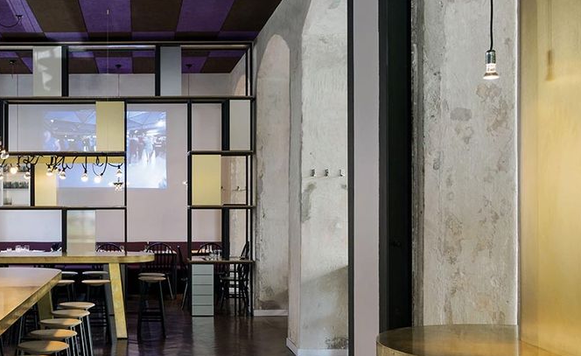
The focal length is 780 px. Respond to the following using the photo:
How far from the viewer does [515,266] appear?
3.91 m

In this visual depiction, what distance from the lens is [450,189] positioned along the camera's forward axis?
3.88m

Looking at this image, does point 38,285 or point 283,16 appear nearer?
point 38,285

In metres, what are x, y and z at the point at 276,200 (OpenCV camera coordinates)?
(-0.18, 0.27, 9.47)

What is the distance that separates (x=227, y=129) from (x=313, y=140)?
270 centimetres

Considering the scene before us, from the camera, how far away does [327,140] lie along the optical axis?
7.21m

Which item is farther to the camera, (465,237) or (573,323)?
(465,237)

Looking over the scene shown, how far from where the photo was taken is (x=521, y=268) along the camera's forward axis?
3.10 metres

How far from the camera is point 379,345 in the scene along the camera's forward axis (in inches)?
108

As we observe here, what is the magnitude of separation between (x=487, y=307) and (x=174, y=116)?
894 cm

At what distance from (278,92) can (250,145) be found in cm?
76

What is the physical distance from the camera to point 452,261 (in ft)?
12.7

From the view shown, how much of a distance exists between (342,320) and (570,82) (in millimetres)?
4727

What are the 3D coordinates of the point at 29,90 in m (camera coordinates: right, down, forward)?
(-4.13, -1.39, 12.09)

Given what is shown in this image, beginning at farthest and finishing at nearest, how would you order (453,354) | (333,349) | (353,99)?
1. (333,349)
2. (353,99)
3. (453,354)

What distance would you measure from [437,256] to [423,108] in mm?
724

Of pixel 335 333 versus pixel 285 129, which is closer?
pixel 335 333

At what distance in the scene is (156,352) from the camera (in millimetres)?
6946

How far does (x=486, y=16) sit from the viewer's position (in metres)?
3.96

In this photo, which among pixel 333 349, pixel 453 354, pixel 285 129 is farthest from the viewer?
pixel 285 129

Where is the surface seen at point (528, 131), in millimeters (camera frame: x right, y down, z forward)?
(853, -166, 2983)

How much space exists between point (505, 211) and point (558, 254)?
45.5 inches

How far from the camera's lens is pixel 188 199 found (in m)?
9.45
